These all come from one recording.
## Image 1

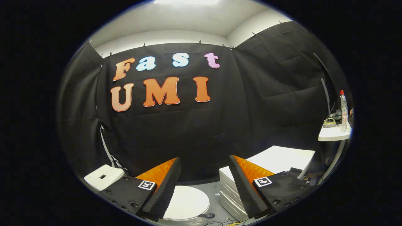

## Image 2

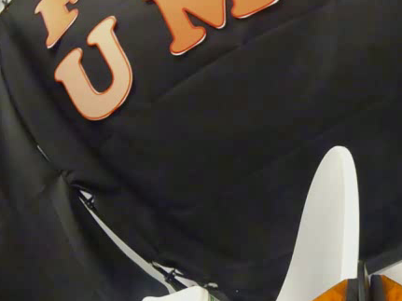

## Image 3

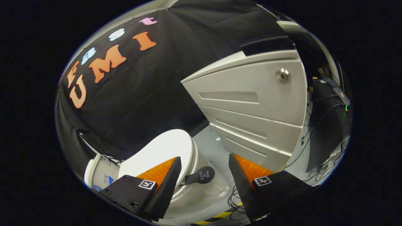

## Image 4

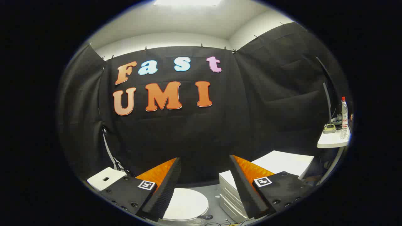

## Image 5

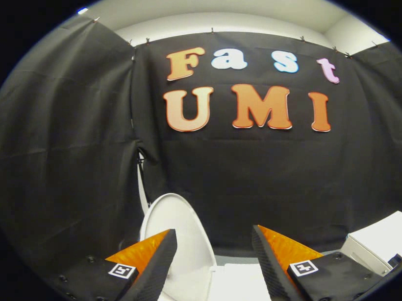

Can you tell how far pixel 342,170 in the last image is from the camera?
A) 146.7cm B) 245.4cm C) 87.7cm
C

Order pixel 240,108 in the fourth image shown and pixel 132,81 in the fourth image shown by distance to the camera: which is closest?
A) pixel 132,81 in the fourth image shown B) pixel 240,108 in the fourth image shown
A

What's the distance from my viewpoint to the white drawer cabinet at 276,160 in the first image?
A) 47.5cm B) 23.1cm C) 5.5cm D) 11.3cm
A

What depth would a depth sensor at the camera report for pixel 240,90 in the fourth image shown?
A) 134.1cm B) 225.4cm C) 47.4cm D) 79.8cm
A

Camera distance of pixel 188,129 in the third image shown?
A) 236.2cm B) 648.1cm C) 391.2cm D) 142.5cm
D

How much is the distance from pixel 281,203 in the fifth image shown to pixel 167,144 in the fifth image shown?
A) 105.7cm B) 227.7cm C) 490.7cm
A

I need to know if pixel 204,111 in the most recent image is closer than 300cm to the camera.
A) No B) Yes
B

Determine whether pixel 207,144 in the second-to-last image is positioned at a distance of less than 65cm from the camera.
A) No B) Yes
A

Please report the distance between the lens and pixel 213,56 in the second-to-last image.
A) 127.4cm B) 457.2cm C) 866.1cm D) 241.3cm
A

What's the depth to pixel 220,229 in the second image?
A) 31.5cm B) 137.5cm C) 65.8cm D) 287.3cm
B

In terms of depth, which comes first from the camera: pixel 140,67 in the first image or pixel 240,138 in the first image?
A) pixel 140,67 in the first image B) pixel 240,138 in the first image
A

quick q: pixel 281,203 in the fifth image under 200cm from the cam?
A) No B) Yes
B

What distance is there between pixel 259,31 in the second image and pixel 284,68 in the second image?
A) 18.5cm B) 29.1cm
A

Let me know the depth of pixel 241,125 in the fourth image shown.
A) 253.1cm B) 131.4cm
B

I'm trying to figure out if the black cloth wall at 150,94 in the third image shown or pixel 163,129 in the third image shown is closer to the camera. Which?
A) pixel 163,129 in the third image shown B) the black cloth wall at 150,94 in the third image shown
B

